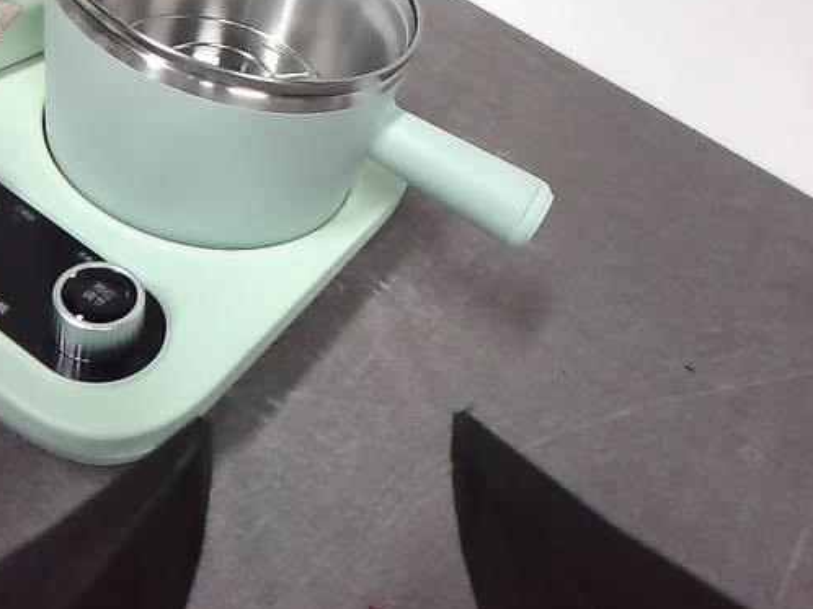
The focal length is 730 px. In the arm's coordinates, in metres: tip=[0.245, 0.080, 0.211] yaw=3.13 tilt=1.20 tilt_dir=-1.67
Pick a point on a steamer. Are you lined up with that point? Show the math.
Steamer: pixel (204, 154)
Spot straight below the gripper: below the picture
Error right in the picture ~ -0.034 m
Error up in the picture ~ 0.168 m
Picture right, in the arm's axes = (cos(yaw), sin(yaw)) = (cos(3.13), sin(3.13)) = (-1.000, 0.012)
Picture up, in the arm's axes = (-sin(yaw), cos(yaw)) = (-0.012, -1.000)
Move = error right * picture right + error up * picture up = -0.034 * (-1.000, 0.012) + 0.168 * (-0.012, -1.000) = (0.032, -0.168) m
New position = tip + move = (0.245, 0.080) + (0.032, -0.168) = (0.277, -0.088) m
Length of the move = sqrt(0.032**2 + (-0.168)**2) = 0.171 m
Lined up (within 0.02 m)? 0.171 >= 0.02, so no
